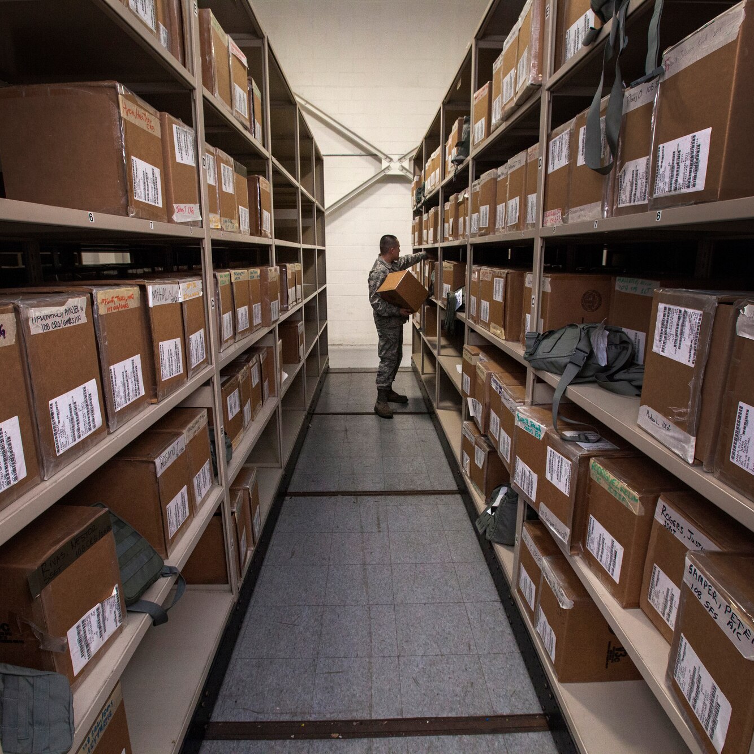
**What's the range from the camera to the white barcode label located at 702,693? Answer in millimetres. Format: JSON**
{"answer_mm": 1189}

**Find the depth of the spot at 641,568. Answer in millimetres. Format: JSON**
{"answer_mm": 1531}

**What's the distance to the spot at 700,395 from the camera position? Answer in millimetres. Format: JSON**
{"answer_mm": 1253}

